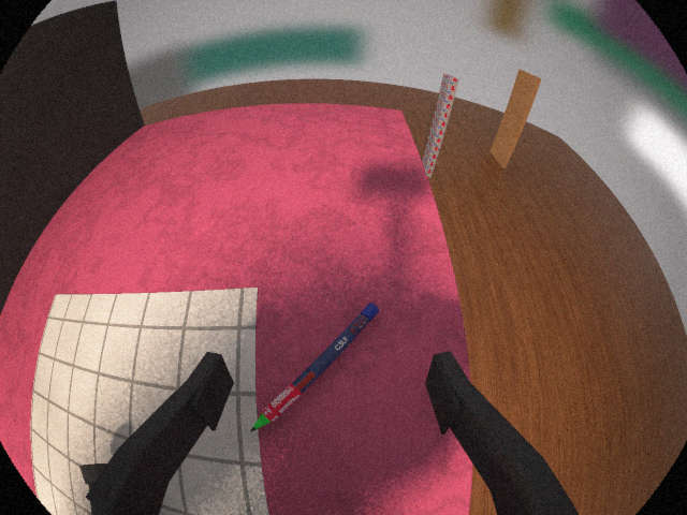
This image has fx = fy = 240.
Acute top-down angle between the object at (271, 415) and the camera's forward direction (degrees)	38
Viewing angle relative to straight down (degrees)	37
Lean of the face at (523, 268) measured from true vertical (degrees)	90
